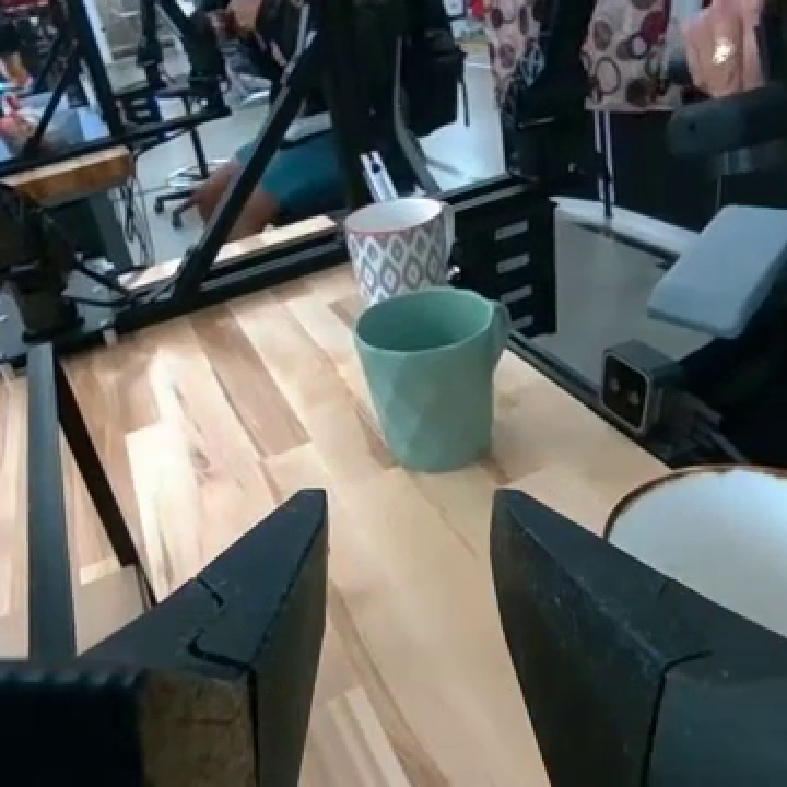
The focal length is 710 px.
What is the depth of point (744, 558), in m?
0.251
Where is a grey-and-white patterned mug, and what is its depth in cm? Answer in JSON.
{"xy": [401, 228], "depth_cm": 57.1}
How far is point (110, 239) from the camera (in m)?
1.812
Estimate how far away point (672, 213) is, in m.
2.555
